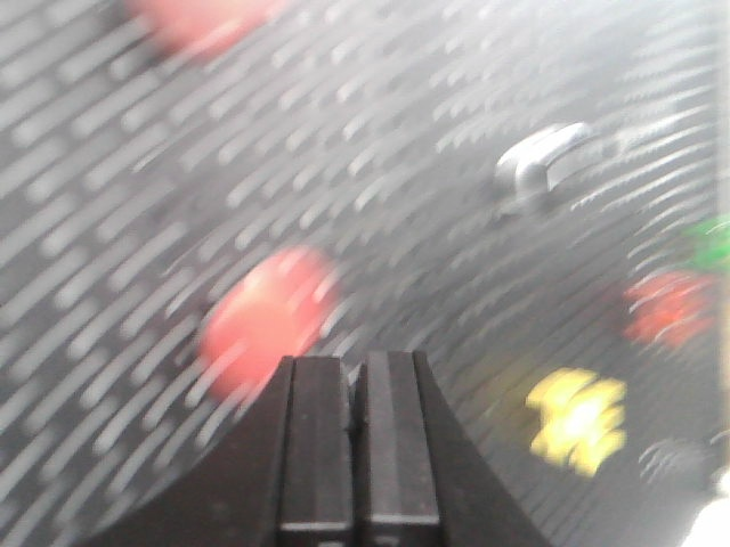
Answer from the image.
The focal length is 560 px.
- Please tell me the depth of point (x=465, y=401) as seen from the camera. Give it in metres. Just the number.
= 0.313
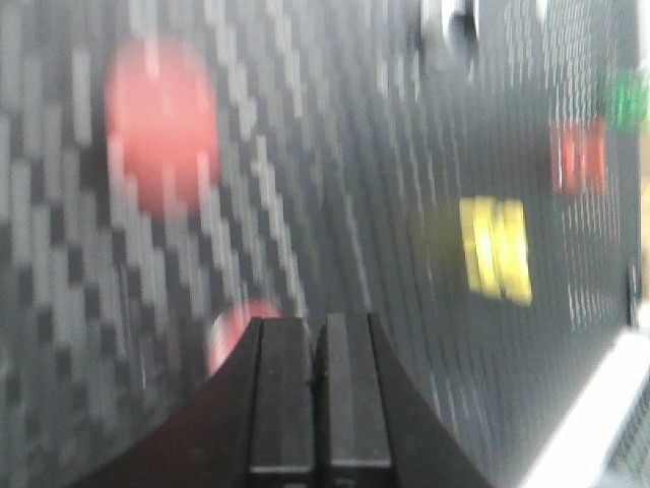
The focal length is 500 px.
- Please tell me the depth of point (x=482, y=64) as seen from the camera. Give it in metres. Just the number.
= 0.331
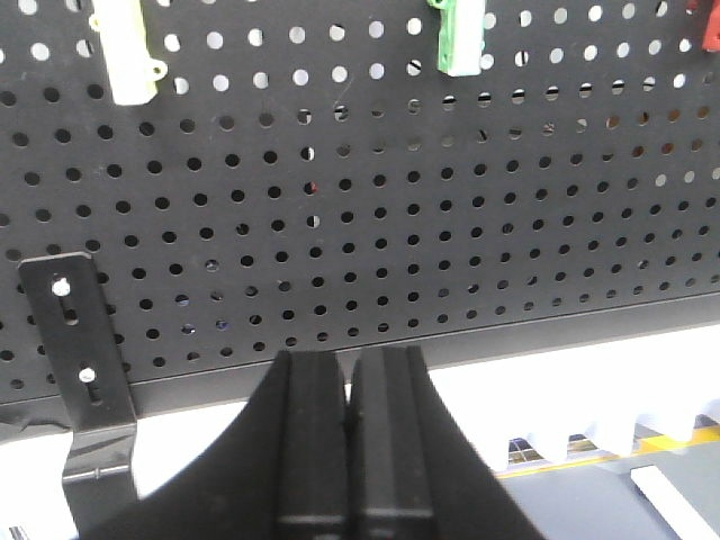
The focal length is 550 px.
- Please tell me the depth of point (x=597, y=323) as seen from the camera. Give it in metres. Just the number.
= 0.316
